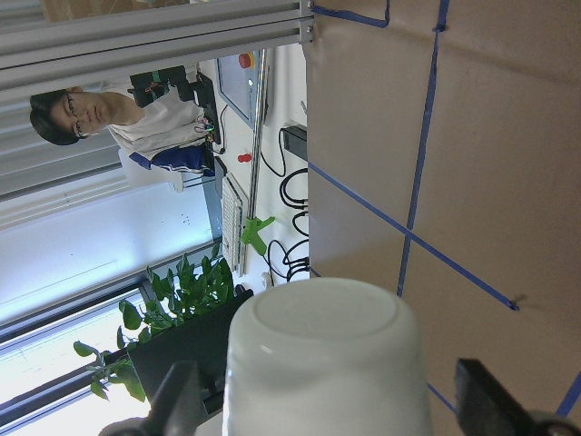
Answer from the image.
distance camera to the white cup seen at (325, 361):
4.3 inches
